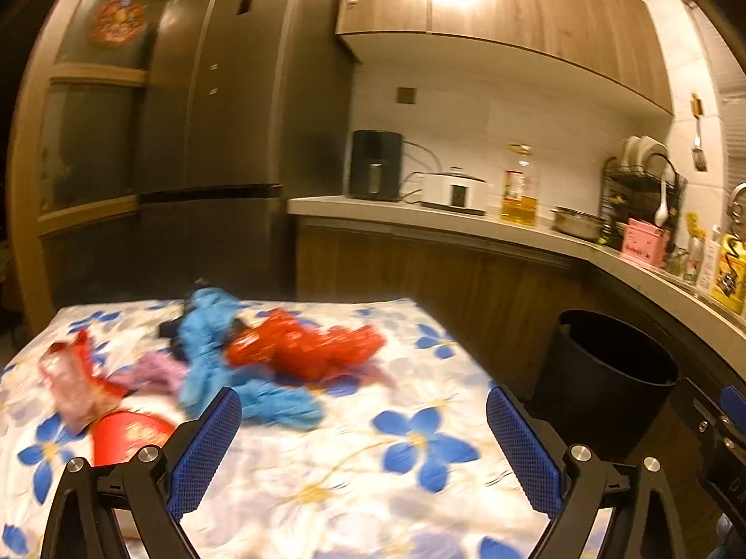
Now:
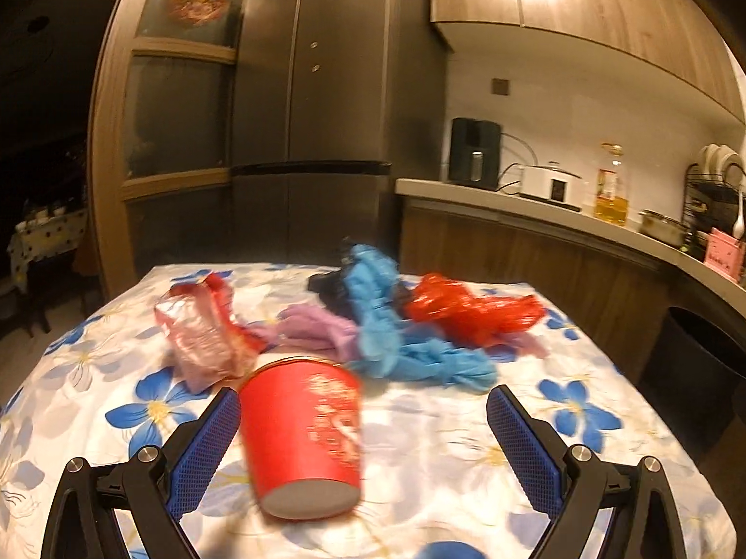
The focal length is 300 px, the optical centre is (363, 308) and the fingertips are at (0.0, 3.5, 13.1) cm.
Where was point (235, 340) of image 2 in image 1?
[96, 390]
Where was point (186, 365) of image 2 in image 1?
[65, 411]
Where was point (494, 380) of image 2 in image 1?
[319, 417]
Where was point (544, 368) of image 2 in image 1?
[391, 398]
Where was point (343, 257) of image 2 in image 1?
[185, 304]
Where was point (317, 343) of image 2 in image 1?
[164, 387]
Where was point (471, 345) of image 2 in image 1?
[302, 382]
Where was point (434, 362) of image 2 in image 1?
[253, 403]
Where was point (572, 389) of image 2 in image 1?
[421, 418]
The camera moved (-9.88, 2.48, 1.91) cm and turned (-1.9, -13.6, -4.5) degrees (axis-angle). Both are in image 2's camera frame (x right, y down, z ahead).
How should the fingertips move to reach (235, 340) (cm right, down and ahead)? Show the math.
Same point in image 1: (96, 390)
Lens distortion: too large to triangulate
Estimated depth: about 21.8 cm
Right of the camera: about -10.0 cm
Down from the camera: about 2.5 cm
Offset = (right, down, depth) - fingertips = (-10.0, 2.5, 21.8) - (0.0, 3.5, 13.1) = (-10.0, -1.0, 8.7) cm
Would the fingertips close on that exact spot? no
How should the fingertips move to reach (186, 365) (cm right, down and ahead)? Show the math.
Same point in image 1: (65, 411)
Lens distortion: too large to triangulate
Estimated depth: about 19.6 cm
Right of the camera: about -13.4 cm
Down from the camera: about 4.3 cm
Offset = (right, down, depth) - fingertips = (-13.4, 4.3, 19.6) - (0.0, 3.5, 13.1) = (-13.4, 0.8, 6.5) cm
Would the fingertips close on that exact spot? no
